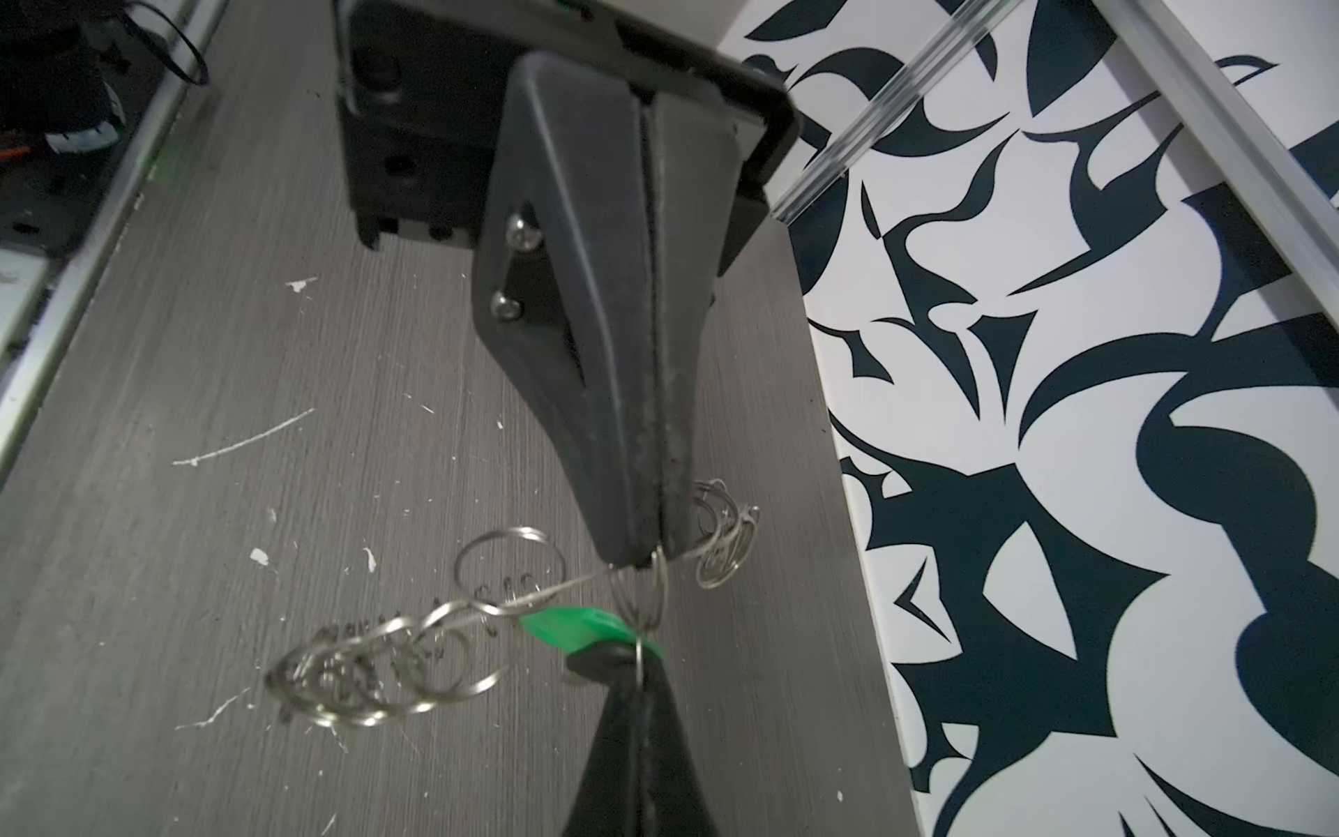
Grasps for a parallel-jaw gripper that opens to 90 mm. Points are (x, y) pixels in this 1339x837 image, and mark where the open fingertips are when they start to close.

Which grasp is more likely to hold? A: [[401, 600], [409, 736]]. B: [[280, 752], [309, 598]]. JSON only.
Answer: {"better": "A", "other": "off_balance"}

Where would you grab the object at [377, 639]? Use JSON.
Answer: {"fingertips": [[370, 604], [425, 738]]}

